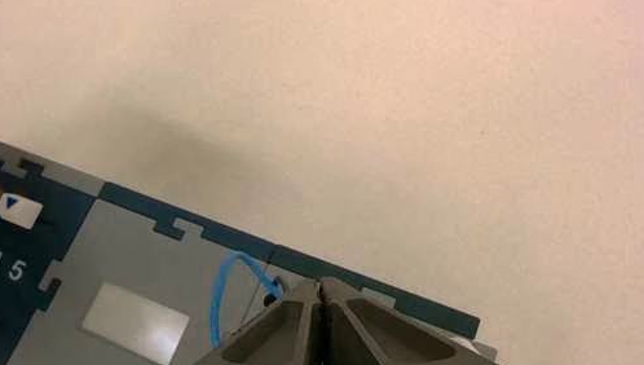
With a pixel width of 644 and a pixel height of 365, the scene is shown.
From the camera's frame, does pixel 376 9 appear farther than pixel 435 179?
Yes

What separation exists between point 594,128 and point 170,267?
285 mm

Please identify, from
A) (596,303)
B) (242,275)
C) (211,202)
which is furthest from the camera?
(211,202)

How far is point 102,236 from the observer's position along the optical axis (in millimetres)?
273

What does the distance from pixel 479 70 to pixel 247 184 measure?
0.181m

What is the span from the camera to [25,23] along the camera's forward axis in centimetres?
44.6

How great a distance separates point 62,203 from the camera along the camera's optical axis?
281 millimetres

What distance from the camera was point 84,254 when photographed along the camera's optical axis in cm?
26.9

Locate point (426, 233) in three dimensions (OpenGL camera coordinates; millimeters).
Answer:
(65, -33, -351)

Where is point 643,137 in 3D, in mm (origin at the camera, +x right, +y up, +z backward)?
(206, 28, -368)

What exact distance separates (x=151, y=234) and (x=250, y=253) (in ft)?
0.170

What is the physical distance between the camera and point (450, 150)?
37.3 centimetres

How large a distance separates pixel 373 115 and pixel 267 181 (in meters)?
0.087

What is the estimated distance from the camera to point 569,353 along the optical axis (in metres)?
0.316

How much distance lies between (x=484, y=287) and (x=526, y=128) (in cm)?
11.4

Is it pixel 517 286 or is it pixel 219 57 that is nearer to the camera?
pixel 517 286

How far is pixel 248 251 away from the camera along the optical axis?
265mm

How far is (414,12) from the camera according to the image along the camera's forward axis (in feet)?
1.386

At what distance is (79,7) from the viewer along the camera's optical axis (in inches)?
17.70

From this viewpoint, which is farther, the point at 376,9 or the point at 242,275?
the point at 376,9

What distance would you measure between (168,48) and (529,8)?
271mm

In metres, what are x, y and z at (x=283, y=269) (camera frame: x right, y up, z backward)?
(-0.019, -0.042, -0.261)

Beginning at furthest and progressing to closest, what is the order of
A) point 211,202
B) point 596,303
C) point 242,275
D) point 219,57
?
point 219,57
point 211,202
point 596,303
point 242,275
